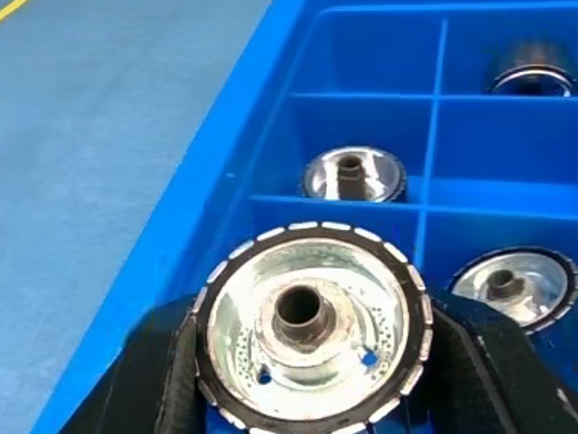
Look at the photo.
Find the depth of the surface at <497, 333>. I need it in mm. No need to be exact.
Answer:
79 mm
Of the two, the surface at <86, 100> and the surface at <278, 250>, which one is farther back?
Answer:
the surface at <86, 100>
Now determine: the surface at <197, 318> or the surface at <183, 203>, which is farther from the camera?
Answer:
the surface at <183, 203>
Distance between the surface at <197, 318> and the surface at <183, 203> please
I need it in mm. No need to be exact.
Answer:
73 mm
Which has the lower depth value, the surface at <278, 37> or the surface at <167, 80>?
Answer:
the surface at <278, 37>
